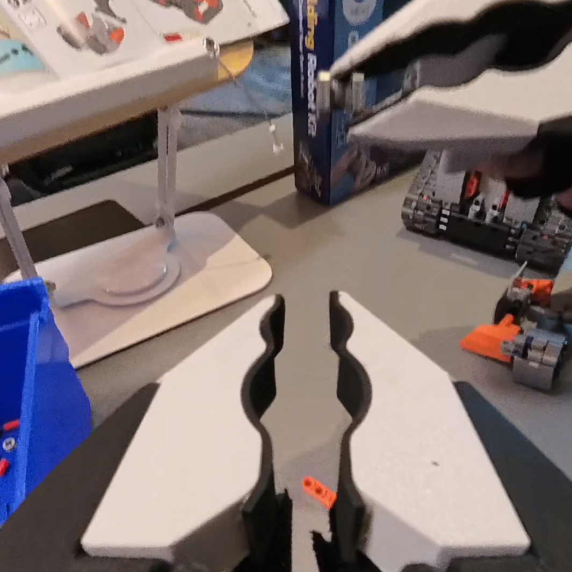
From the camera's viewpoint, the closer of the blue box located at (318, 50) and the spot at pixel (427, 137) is the spot at pixel (427, 137).
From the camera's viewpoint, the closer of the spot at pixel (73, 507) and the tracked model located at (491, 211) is the spot at pixel (73, 507).
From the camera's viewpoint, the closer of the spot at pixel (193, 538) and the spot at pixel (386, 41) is the spot at pixel (193, 538).
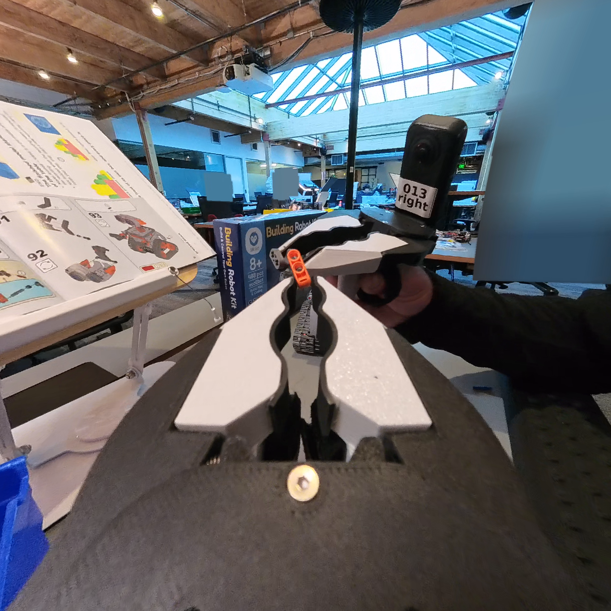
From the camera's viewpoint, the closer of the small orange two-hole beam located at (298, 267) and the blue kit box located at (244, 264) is the small orange two-hole beam.
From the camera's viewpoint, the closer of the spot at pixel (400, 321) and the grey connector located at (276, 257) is the grey connector located at (276, 257).
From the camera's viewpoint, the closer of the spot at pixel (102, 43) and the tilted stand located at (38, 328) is the tilted stand located at (38, 328).
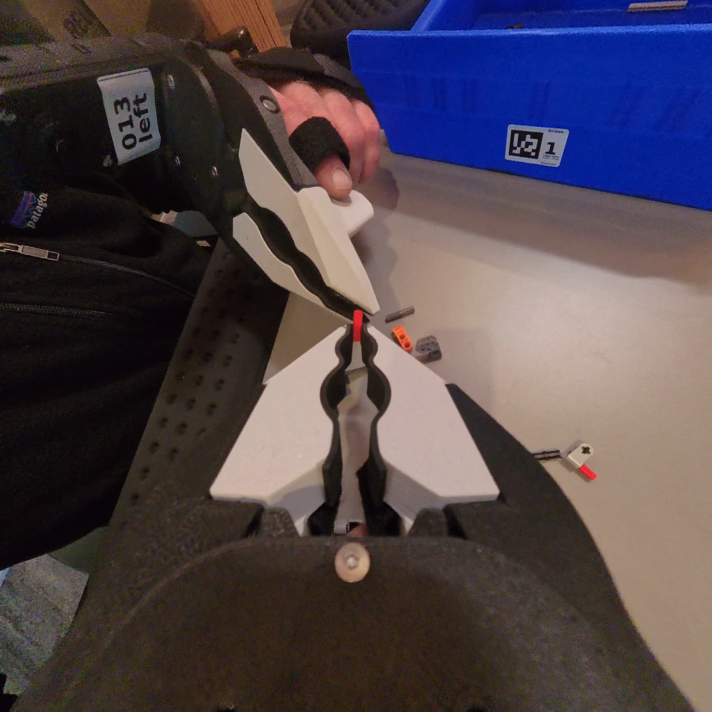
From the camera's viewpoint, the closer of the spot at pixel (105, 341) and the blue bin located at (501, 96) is the blue bin located at (501, 96).
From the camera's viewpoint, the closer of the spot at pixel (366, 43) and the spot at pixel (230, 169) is the spot at pixel (230, 169).
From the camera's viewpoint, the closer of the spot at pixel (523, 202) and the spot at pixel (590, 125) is the spot at pixel (590, 125).
